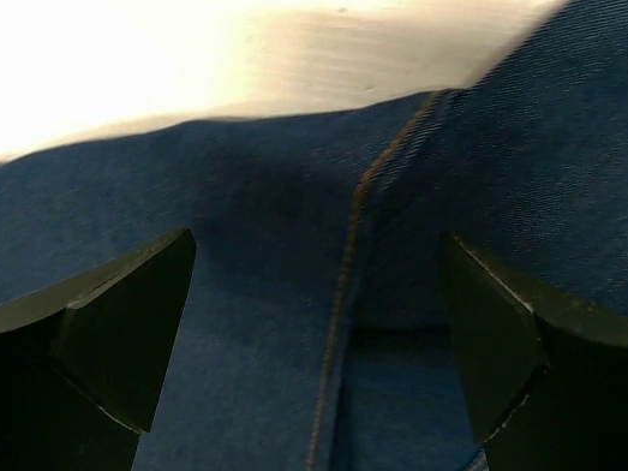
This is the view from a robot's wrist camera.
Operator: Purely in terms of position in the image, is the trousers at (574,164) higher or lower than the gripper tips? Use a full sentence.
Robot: The trousers at (574,164) is higher in the image.
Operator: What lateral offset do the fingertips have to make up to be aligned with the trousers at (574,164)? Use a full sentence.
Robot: The left/right gap between the gripper fingers and the trousers measures 87 mm right.
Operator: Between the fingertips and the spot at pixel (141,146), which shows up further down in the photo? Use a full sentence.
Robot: In the photo, the fingertips appear further down.
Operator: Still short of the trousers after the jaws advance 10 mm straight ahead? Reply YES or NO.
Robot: YES
